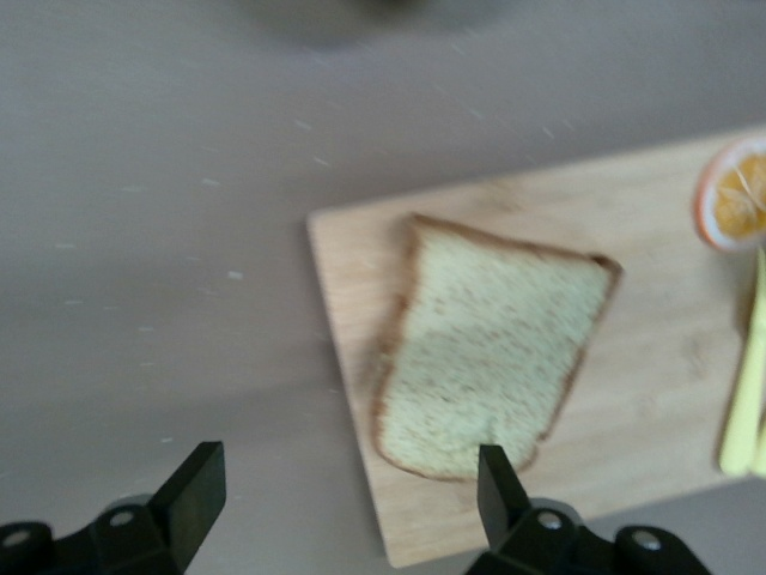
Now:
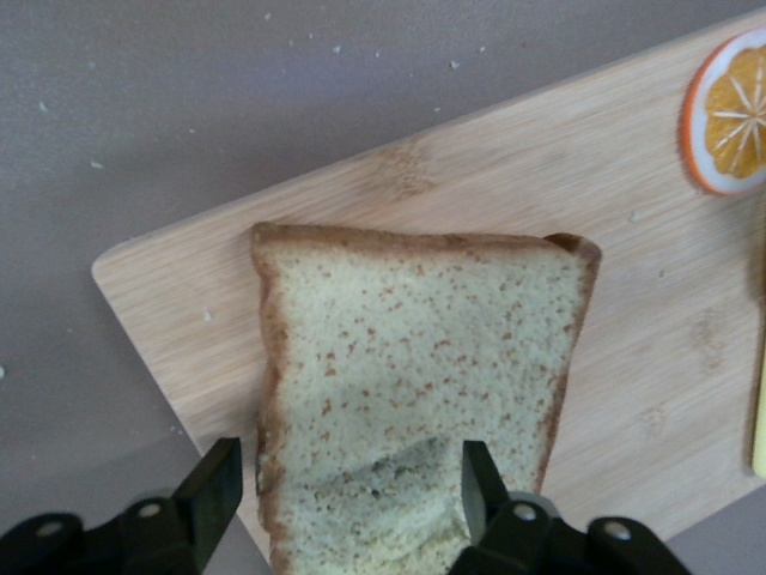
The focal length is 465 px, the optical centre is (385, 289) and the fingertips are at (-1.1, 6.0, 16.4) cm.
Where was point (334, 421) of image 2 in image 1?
[431, 343]
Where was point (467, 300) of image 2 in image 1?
[529, 284]
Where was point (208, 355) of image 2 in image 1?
[361, 288]
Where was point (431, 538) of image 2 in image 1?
[472, 443]
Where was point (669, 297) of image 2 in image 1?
[671, 315]
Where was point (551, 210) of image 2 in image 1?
[594, 237]
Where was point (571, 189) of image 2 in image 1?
[611, 226]
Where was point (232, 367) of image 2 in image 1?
[373, 298]
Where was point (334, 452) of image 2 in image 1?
[426, 363]
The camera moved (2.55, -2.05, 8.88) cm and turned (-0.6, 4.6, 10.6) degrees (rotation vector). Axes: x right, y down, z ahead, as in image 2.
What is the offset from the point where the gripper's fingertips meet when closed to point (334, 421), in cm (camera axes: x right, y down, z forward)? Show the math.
Match in image 1: (431, 343)
Lens distortion: small
Corrected for the turn = (431, 343) rotated by (0.6, -4.6, -10.6) degrees = (402, 332)
Parallax in y = 332 - 421 = -89 px
Pixels from centre = 332 - 289 = 43 px
Depth = (focal length × move down - pixels from centre × move ahead) / parallax = (465 × (-2.05) - 43 × 8.88) / (-89) = (-953.25 - 381.84) / (-89) = -1335.09 / (-89) = 15.0 cm
Right of the camera = (x - centre x) × depth / focal length = (334 - 385) × 15.0 / 465 = -1.6 cm
Down from the camera = (y - centre y) × depth / focal length = (421 - 289) × 15.0 / 465 = 4.3 cm
Offset = (right, down, depth) - fingertips = (-1.6, 4.3, 15.0) - (-1.1, 6.0, 16.4) = (-0.5, -1.7, -1.4) cm
Would closing now pinch that exact spot? no
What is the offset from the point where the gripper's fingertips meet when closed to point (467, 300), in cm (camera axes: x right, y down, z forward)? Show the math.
Match in image 1: (529, 284)
Lens distortion: small
Corrected for the turn = (529, 284) rotated by (0.6, -4.6, -10.6) degrees = (486, 257)
Parallax in y = 257 - 300 = -43 px
Pixels from centre = 257 - 289 = -32 px
Depth = (focal length × move down - pixels from centre × move ahead) / parallax = (465 × (-2.05) - (-32) × 8.88) / (-43) = (-953.25 - (-284.16)) / (-43) = -669.09 / (-43) = 15.6 cm
Right of the camera = (x - centre x) × depth / focal length = (467 - 385) × 15.6 / 465 = 2.8 cm
Down from the camera = (y - centre y) × depth / focal length = (300 - 289) × 15.6 / 465 = 0.4 cm
Offset = (right, down, depth) - fingertips = (2.8, 0.4, 15.6) - (-1.1, 6.0, 16.4) = (3.9, -5.6, -0.8) cm
Would closing now pinch that exact spot? no
